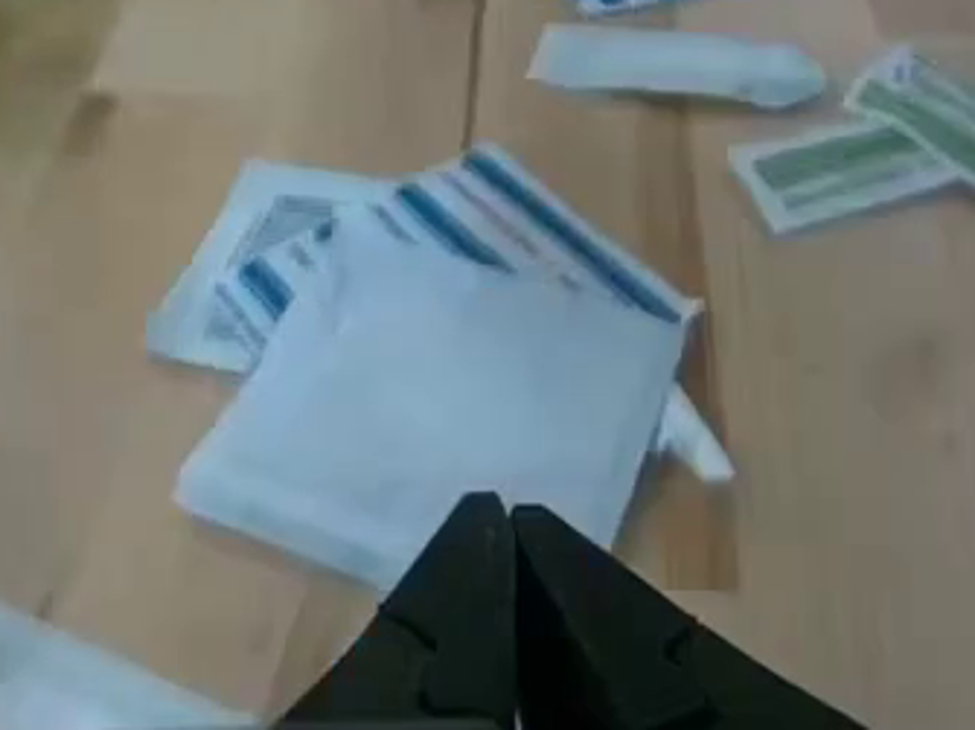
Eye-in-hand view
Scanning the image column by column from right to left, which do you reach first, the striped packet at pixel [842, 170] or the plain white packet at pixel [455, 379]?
the striped packet
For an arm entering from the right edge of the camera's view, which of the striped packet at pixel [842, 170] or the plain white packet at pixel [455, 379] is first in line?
the striped packet
